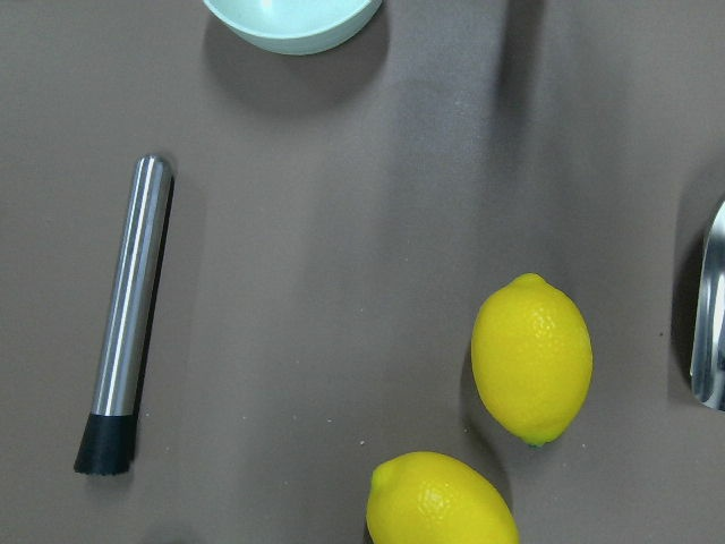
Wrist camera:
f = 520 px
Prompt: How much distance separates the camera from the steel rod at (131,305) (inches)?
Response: Roughly 13.3 in from the viewpoint.

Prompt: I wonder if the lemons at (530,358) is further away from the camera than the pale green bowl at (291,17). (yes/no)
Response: No.

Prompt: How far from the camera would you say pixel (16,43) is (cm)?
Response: Its depth is about 40.0 cm.

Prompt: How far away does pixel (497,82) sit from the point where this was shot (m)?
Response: Close to 0.358 m.

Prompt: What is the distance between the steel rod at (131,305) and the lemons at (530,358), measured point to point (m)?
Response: I'd say 0.246 m.

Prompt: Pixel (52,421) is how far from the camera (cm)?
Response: Approximately 35.0 cm.

